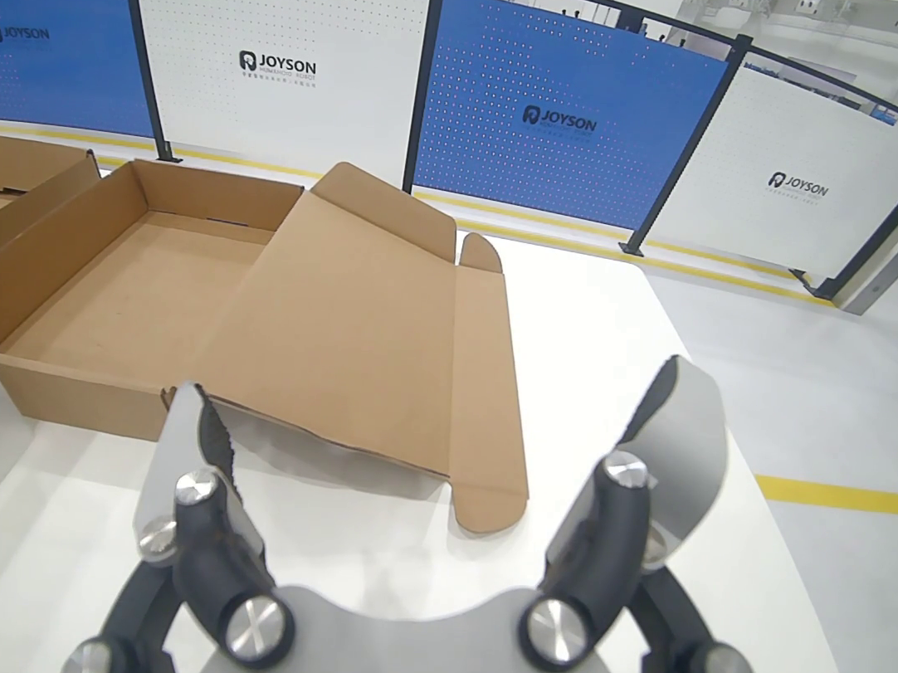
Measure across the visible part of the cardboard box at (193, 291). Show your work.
True size ≈ 48.0 cm
Opposite edges: (6, 243), (513, 374)
Apparent size = √((513 - 6)² + (374 - 243)²) = 524 px
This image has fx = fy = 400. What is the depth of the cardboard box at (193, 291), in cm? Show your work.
Distance from the camera = focal length × true size / apparent size = 400 × 48.0 / 524 = 36.6 cm
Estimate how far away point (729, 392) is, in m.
1.616
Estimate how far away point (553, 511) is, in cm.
30.6
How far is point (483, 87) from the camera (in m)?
1.969
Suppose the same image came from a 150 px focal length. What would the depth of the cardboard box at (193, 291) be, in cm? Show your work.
Distance from the camera = focal length × true size / apparent size = 150 × 48.0 / 524 = 13.7 cm
